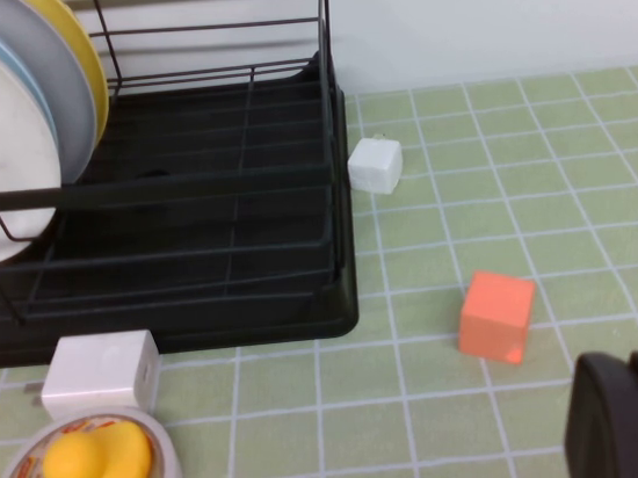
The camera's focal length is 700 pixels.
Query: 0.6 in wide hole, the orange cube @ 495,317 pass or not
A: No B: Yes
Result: A
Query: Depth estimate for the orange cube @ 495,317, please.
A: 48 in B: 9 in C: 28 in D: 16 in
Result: D
